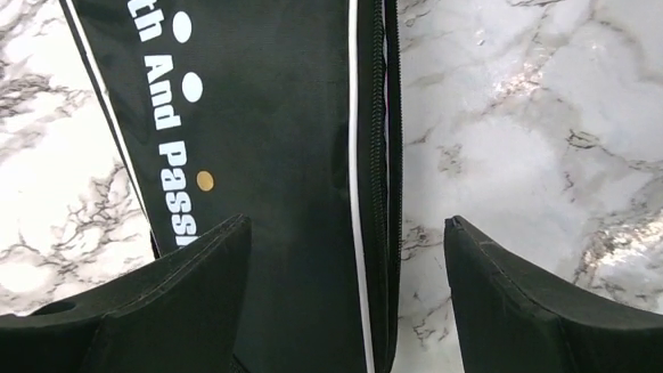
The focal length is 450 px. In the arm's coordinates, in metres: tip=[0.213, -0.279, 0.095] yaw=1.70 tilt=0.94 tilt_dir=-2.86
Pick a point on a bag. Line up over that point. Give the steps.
Bag: pixel (231, 15)
Going straight down, the gripper lands at: (363, 221)
Offset right in the image ≈ -0.048 m
Offset up in the image ≈ 0.080 m
Image right, in the arm's axes = (cos(yaw), sin(yaw)) = (cos(1.70), sin(1.70)) = (-0.129, 0.992)
Image up, in the arm's axes = (-sin(yaw), cos(yaw)) = (-0.992, -0.129)
Move = offset right × image right + offset up × image up = -0.048 × (-0.129, 0.992) + 0.080 × (-0.992, -0.129) = (-0.073, -0.058) m
Goal = tip + move = (0.213, -0.279) + (-0.073, -0.058) = (0.140, -0.337) m
Length of the move = √((-0.073)² + (-0.058)²) = 0.093 m
Already lined up (within 0.02 m)? 0.093 ≥ 0.02, so no
